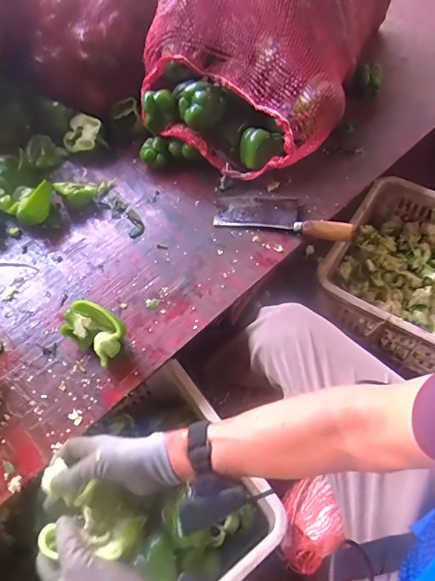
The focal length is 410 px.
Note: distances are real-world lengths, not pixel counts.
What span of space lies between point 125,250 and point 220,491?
48.9 cm

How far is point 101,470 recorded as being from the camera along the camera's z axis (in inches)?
17.53

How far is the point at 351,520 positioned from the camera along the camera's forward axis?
48.2 cm

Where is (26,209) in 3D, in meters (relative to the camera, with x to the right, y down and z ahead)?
(-0.352, -0.149, 0.769)

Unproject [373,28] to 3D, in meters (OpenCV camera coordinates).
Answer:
(0.402, -0.674, 1.074)

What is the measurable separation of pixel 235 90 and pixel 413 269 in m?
0.548

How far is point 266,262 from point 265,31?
0.440m

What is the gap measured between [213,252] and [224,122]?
0.967 feet

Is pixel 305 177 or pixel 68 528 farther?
pixel 305 177

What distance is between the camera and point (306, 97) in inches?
30.41

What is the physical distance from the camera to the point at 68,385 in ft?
2.033

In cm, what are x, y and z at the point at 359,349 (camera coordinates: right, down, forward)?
(21.2, 8.9, 60.2)

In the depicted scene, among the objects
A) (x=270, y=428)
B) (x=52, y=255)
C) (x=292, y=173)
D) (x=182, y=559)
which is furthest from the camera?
(x=292, y=173)

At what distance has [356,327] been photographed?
85.0cm

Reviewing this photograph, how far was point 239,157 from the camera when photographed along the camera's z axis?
2.806 feet

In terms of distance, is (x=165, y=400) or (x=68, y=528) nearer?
(x=68, y=528)

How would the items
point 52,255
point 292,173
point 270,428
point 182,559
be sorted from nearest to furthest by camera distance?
point 270,428 → point 182,559 → point 52,255 → point 292,173

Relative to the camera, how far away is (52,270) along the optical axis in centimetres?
74.9

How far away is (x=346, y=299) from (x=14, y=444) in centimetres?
61.1

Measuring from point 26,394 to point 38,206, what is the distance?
355 mm

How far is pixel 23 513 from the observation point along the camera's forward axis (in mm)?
738

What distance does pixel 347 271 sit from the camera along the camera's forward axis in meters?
0.932

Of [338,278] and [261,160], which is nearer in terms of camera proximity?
[261,160]
